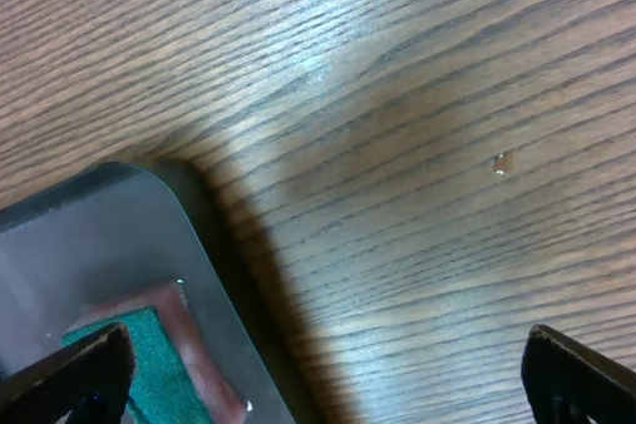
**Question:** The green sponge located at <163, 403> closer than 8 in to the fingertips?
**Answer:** Yes

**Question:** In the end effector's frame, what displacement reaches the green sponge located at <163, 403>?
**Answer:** Left: 3.3 in, then down: 4.3 in, then forward: 2.8 in

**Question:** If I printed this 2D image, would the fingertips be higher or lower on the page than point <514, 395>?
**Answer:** Higher

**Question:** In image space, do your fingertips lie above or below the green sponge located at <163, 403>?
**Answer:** Above

